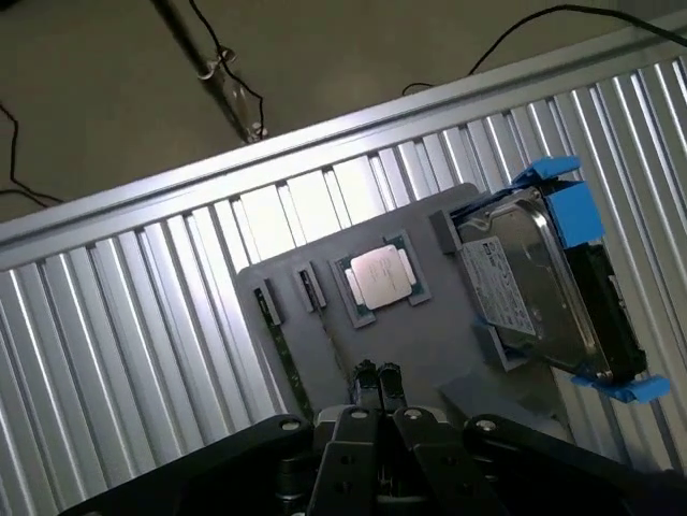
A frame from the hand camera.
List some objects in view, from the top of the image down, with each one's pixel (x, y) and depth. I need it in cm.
- silver computer processor: [515, 263], 23.3 cm
- silver computer processor: [381, 276], 32.2 cm
- gray plastic tray: [434, 339], 33.5 cm

